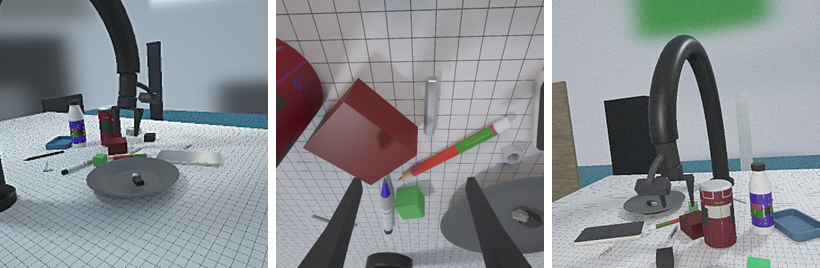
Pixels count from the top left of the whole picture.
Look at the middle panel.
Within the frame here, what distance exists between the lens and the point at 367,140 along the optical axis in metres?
0.131

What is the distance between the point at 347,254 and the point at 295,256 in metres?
0.112

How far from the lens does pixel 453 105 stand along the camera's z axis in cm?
14.8

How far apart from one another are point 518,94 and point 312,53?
145 mm

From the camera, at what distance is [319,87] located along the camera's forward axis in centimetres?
13.5

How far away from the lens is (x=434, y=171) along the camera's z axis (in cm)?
20.0

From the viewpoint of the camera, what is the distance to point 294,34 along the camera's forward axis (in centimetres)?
12.1

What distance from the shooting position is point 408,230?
0.291 meters

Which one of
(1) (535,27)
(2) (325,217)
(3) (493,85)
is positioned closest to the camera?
(1) (535,27)

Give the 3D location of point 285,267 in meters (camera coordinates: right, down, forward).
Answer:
(-0.281, 0.301, 0.444)

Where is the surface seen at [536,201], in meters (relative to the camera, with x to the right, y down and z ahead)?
(0.144, 0.077, 0.218)

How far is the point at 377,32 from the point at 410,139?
0.073 meters

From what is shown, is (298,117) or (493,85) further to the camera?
(493,85)

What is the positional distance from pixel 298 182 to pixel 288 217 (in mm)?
99

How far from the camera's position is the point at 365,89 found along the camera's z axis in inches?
5.37

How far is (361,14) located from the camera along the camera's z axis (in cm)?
11.2

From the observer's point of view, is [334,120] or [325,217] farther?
[325,217]

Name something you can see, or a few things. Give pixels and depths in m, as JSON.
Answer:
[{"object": "block", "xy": [364, 135], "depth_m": 0.128}, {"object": "plug", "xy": [527, 218], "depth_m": 0.227}, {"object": "pencil", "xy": [459, 147], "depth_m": 0.165}, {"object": "marker", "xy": [386, 208], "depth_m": 0.228}, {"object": "plate", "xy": [535, 196], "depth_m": 0.213}, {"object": "nut", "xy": [513, 157], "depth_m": 0.175}]
